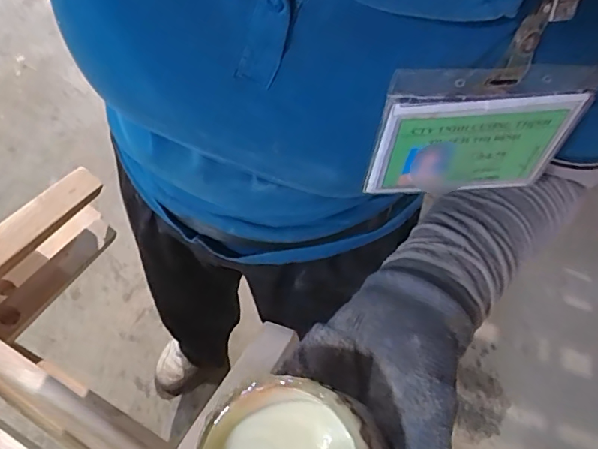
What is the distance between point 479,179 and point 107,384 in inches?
44.89

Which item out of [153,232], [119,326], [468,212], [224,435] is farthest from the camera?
[119,326]

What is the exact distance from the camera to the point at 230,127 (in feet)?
0.872

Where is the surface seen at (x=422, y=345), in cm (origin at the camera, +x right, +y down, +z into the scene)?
(5.8, 5.7, 24.0)

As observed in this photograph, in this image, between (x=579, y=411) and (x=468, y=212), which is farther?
(x=579, y=411)

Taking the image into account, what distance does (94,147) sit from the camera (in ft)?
4.908

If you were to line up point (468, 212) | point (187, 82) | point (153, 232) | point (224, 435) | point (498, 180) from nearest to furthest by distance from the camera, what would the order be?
point (224, 435) < point (187, 82) < point (498, 180) < point (468, 212) < point (153, 232)

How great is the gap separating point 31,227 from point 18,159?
1.175 metres

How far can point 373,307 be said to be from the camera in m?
0.260

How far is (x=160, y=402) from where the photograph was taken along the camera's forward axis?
1196mm

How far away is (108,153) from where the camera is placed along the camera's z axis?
4.863ft

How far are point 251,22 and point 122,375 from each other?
1151mm

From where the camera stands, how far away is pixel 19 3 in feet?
5.968

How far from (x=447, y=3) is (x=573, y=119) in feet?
0.352

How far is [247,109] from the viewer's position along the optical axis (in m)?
0.260

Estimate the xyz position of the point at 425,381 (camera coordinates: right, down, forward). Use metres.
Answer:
(0.057, 0.071, 0.230)

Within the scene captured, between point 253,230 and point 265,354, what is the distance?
4.01 inches

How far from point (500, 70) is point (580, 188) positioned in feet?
0.607

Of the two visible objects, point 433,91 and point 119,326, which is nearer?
point 433,91

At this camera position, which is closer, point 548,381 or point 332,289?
point 332,289

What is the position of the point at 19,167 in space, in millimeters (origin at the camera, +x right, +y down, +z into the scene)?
(-832, -171, 1441)

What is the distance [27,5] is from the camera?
1.795 metres

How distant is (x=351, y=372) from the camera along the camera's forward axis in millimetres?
259
